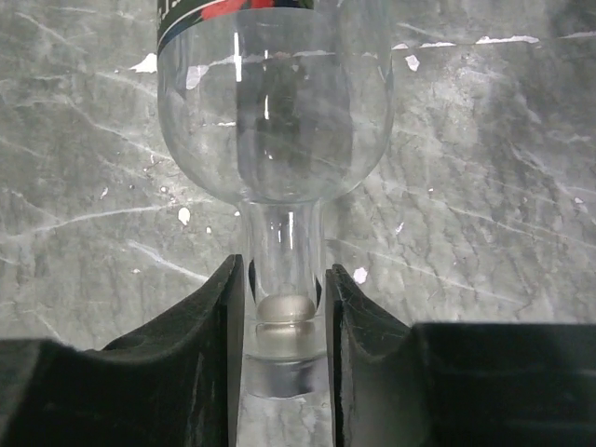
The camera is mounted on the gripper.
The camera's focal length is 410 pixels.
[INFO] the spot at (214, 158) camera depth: 13.0 cm.
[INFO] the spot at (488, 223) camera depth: 19.3 cm.
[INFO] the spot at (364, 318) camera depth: 8.8 cm.
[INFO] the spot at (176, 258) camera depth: 20.8 cm.
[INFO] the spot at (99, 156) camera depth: 22.0 cm.
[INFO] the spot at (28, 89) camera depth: 23.0 cm.
